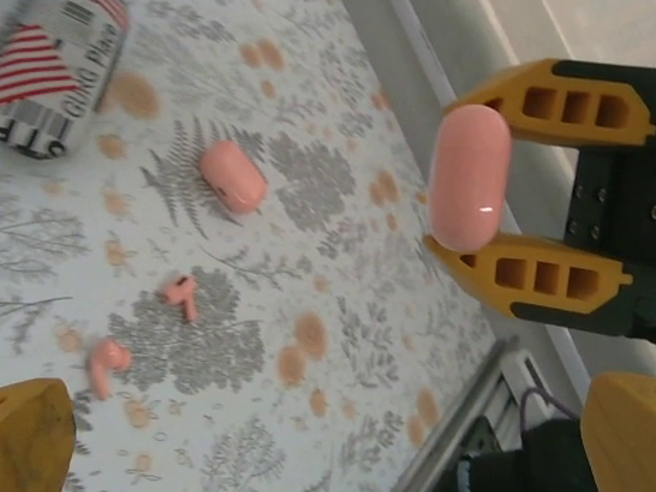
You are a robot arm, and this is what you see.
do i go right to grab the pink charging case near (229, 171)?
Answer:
no
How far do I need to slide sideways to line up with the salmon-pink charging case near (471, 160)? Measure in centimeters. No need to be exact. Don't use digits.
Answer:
four centimetres right
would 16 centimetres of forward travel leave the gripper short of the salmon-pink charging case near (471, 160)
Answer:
no
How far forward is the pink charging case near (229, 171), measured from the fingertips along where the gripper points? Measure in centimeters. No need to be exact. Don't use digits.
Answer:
thirty-three centimetres
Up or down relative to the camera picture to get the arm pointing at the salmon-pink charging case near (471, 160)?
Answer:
up
